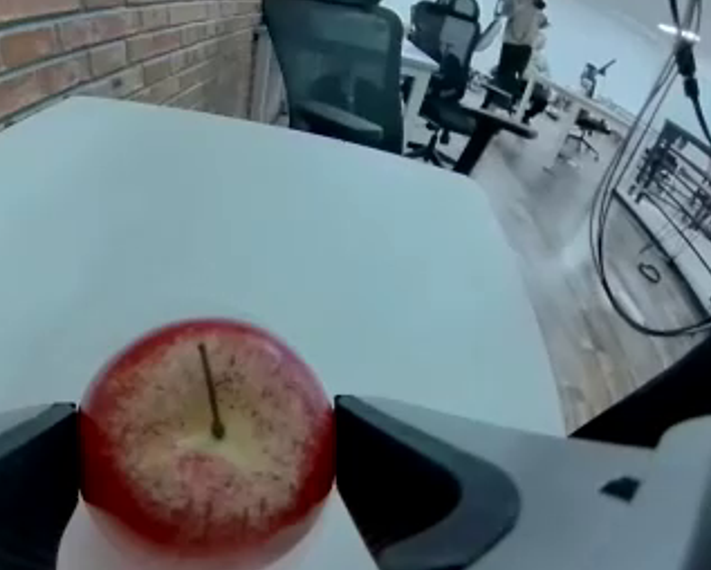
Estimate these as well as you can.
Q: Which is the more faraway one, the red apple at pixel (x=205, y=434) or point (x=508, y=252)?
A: That would be point (x=508, y=252).
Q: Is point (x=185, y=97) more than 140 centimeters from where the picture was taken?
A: No
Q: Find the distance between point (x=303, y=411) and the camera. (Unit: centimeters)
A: I'd say 7.8 centimeters.
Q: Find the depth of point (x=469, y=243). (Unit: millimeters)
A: That's 326 millimeters.
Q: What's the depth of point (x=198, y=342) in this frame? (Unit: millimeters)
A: Roughly 72 millimeters.
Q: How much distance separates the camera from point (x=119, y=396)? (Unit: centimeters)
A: Point (x=119, y=396) sits about 6.0 centimeters away.
